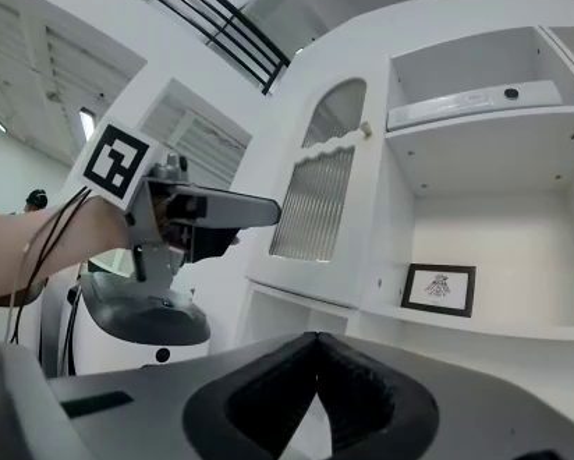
> Do you have the knob in sight? Format: JSON
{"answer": true}
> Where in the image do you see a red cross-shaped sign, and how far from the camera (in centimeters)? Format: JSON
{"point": null, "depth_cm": null}
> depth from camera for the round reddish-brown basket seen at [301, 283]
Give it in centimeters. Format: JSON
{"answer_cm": null}
> Please give distance of point [408, 172] from point [145, 222]. Give it in centimeters. Format: JSON
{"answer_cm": 48.1}
